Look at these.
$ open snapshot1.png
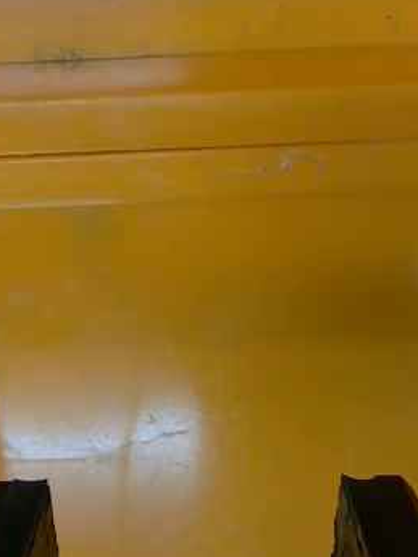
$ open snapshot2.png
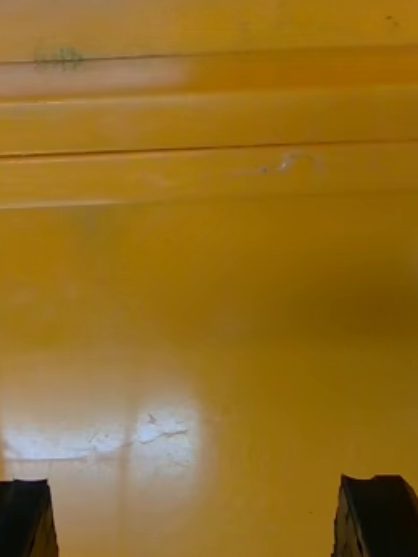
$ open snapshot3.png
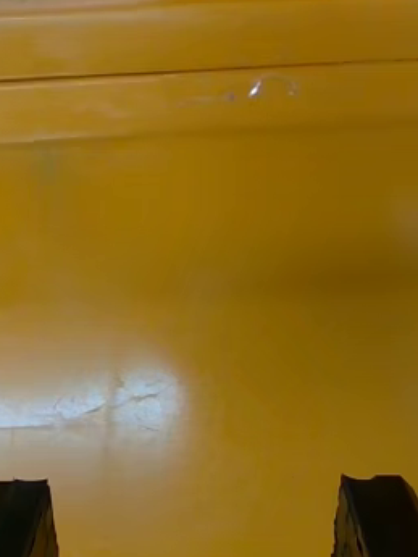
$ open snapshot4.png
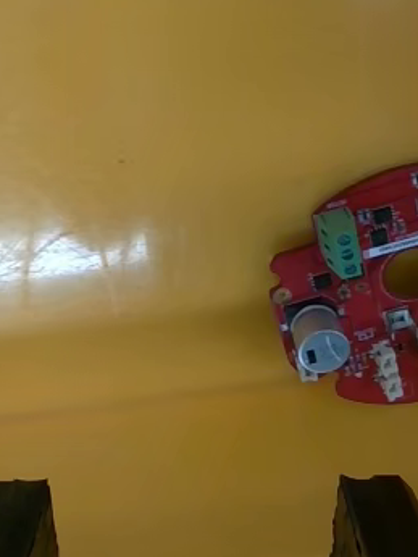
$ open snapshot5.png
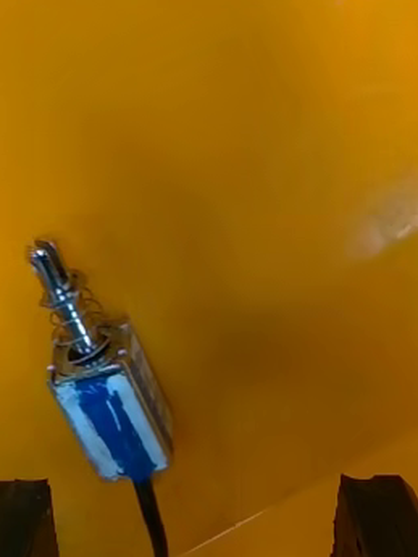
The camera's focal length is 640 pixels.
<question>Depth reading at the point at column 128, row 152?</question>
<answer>0.109 m</answer>
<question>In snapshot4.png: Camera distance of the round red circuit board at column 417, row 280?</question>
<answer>0.209 m</answer>
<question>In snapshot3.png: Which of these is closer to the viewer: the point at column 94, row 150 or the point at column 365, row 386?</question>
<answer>the point at column 94, row 150</answer>
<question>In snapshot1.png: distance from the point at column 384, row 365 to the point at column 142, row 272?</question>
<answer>0.108 m</answer>
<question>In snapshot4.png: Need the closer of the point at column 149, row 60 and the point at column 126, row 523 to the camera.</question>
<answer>the point at column 149, row 60</answer>
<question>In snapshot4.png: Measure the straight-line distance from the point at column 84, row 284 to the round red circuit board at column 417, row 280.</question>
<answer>0.107 m</answer>
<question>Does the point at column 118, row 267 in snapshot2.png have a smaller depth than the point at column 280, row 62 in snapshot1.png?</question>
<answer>no</answer>
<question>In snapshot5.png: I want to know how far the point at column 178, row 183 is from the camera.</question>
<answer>0.113 m</answer>
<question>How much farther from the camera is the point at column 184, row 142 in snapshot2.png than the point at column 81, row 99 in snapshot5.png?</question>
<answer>0.064 m</answer>
